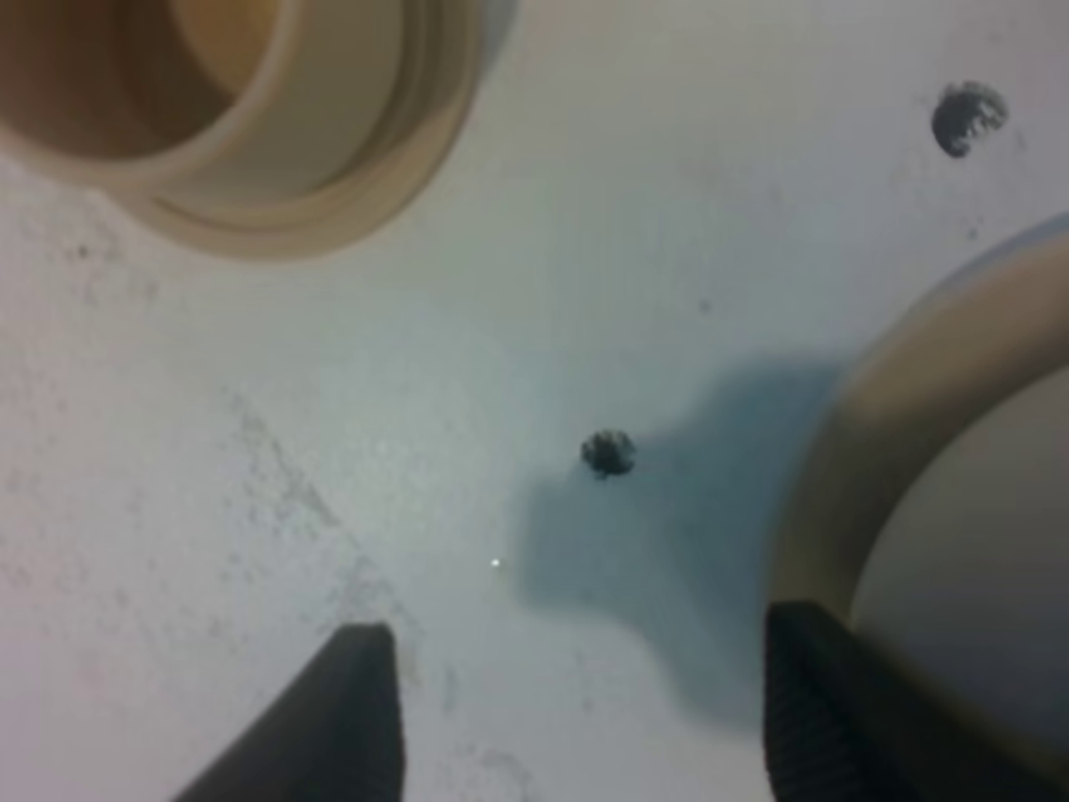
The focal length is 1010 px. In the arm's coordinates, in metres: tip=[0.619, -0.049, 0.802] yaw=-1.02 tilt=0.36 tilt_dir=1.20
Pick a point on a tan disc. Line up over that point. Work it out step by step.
Tan disc: pixel (395, 166)
Where the gripper would land: (606, 560)
Gap right in the image ~ -0.034 m
Gap up in the image ~ 0.062 m
Image right, in the arm's axes = (cos(yaw), sin(yaw)) = (cos(-1.02), sin(-1.02)) = (0.523, -0.852)
Image up, in the arm's axes = (-sin(yaw), cos(yaw)) = (0.852, 0.523)
Move = gap right * image right + gap up * image up = -0.034 * (0.523, -0.852) + 0.062 * (0.852, 0.523) = (0.035, 0.061) m
Goal = tip + move = (0.619, -0.049) + (0.035, 0.061) = (0.654, 0.012) m
Distance to move = sqrt(0.035**2 + 0.061**2) = 0.070 m
Lined up before the move (within 0.02 m)? 0.070 >= 0.02, so no
